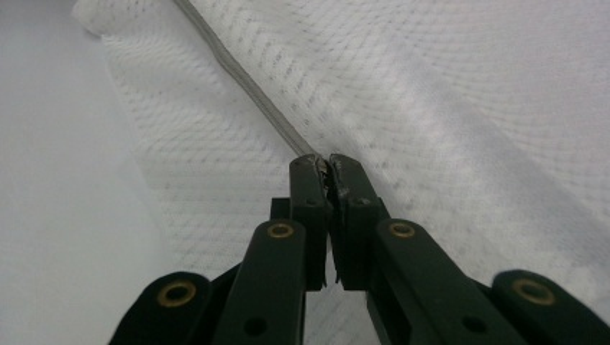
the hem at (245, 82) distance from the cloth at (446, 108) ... 9.4 cm.
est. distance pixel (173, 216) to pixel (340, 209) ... 9.7 cm.
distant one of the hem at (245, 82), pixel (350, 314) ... The hem at (245, 82).
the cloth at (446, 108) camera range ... 13.9 cm.
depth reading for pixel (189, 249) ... 13.7 cm.
